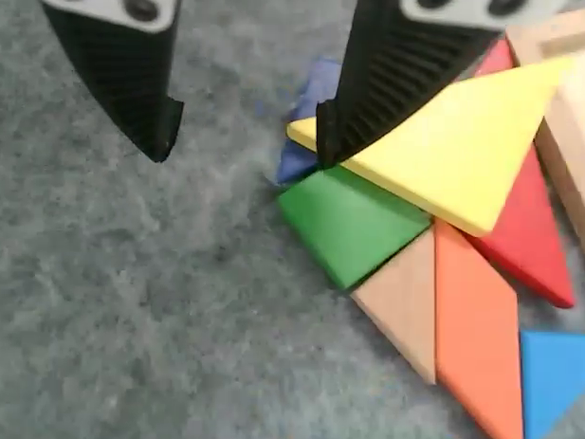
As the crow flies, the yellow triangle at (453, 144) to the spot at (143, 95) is 9.9 centimetres.
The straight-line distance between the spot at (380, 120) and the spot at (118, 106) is 6.2 centimetres.
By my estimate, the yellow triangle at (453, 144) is 14.5 centimetres from the camera.
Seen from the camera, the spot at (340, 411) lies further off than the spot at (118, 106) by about 3.3 centimetres.
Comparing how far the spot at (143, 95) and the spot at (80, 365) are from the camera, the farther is the spot at (80, 365).
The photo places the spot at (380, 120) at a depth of 10.6 centimetres.
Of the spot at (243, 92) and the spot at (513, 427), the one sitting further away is the spot at (243, 92).
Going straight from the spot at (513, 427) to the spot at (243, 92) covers 14.3 centimetres.
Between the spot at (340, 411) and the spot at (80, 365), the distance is 8.3 centimetres.
